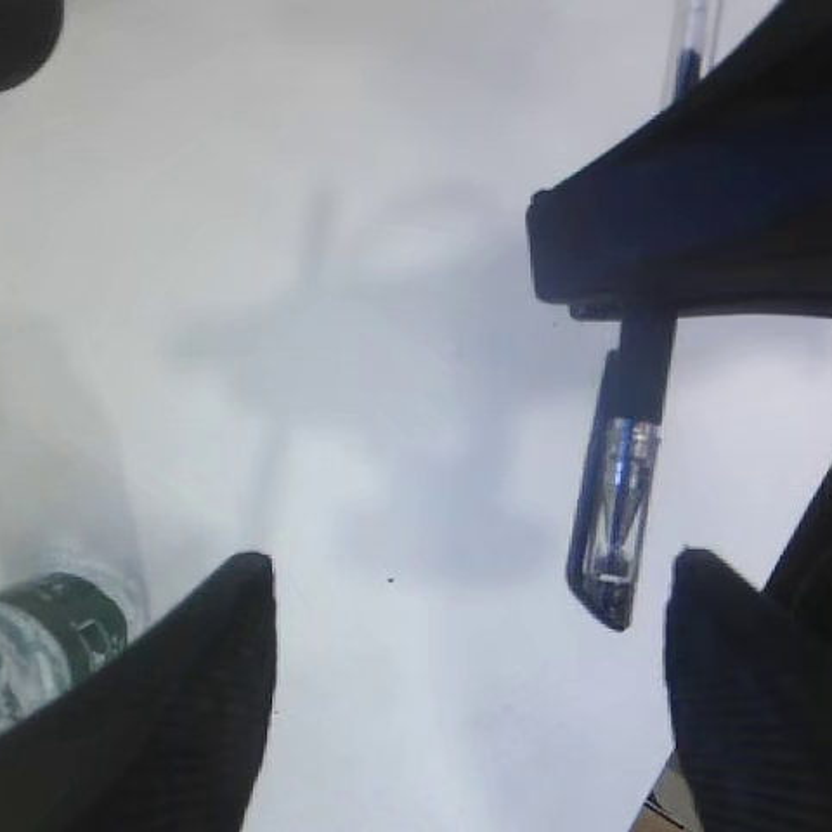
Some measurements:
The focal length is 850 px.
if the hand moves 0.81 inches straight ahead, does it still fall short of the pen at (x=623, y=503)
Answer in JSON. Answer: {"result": true}
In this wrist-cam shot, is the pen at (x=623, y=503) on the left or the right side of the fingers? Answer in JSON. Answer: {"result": "right"}
